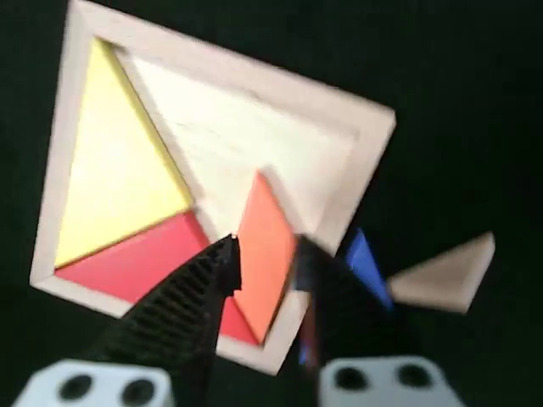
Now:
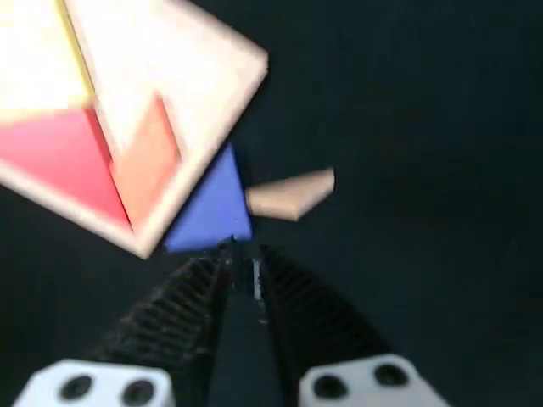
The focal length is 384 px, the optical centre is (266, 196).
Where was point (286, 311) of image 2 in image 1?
on the gripper
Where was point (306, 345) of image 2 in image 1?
on the gripper
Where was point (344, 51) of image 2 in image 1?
[493, 88]
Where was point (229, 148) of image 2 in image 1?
[364, 233]
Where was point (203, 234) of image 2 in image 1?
hidden
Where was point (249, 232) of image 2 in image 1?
hidden
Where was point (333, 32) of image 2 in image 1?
[475, 70]
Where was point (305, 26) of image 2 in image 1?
[437, 71]
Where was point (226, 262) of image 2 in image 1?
on the gripper
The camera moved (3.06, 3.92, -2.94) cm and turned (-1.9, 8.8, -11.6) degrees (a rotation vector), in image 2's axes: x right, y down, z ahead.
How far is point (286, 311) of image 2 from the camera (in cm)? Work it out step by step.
In image 1: it moves with the camera, so can't triangulate
Depth by eye ~ 9.6 cm
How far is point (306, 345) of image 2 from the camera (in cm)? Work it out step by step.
In image 1: it moves with the camera, so can't triangulate
Depth by eye ~ 8.5 cm
